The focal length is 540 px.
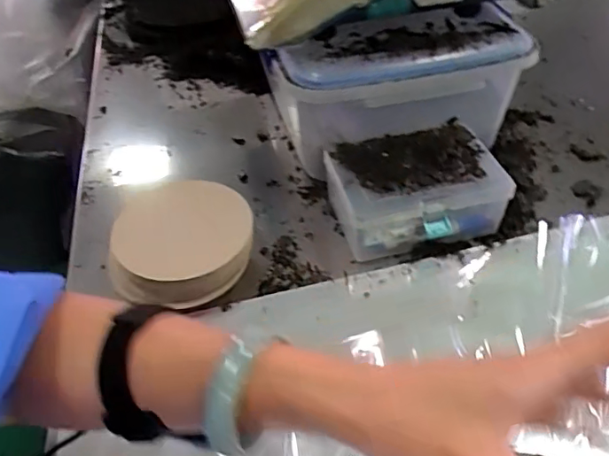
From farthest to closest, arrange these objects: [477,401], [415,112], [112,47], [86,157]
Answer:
[112,47]
[86,157]
[415,112]
[477,401]

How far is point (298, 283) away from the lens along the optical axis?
57.0 cm

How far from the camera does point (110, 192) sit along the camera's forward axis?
0.694m

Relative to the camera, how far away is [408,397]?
0.226m

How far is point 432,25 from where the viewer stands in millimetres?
657

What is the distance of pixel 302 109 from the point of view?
59.9 cm

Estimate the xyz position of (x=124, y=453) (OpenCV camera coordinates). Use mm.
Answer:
(-152, 190, 455)

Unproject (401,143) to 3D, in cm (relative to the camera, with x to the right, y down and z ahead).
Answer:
(11.1, -9.7, 61.9)

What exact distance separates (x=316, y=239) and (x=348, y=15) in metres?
0.251

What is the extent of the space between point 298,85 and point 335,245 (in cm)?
18.2

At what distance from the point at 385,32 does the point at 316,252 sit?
0.278m

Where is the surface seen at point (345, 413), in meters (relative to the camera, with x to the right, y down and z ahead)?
(0.018, 0.082, 0.237)

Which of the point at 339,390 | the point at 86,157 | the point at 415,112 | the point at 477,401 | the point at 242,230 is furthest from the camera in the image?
the point at 86,157

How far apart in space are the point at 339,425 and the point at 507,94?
1.758 ft

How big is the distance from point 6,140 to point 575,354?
51.31 inches

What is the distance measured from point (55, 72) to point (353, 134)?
0.765 m

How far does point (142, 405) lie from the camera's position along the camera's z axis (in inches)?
11.69

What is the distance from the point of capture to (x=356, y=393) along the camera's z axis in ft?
0.776

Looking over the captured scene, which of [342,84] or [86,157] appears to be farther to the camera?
[86,157]

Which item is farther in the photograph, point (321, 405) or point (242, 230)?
point (242, 230)

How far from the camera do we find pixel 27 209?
1.302 m

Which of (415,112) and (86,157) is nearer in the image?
(415,112)

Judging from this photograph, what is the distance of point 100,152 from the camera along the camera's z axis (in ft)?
2.492
